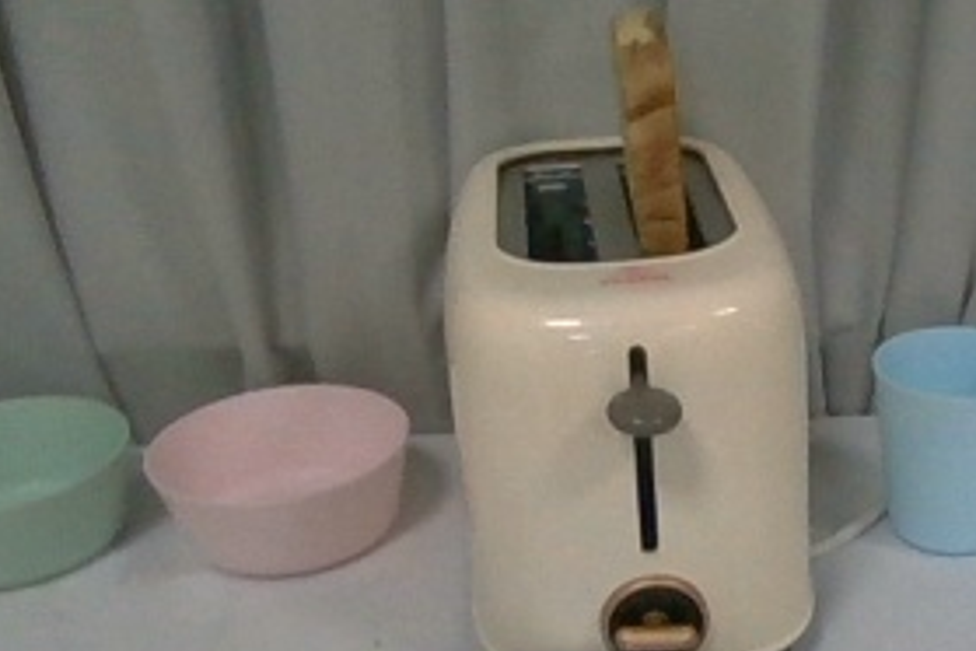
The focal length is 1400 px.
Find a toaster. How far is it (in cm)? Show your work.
Position in the image: (620, 379)
Edge pixels: (452, 412), (805, 400)
Size in pixels = sqrt((805 - 452)^2 + (412 - 400)^2) = 353 px
True size ≈ 12.5 cm
Distance from the camera = focal length * true size / size in pixels = 1400 * 12.5 / 353 = 49.6 cm
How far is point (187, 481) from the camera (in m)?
0.658
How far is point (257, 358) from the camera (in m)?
0.699
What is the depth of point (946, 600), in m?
0.595
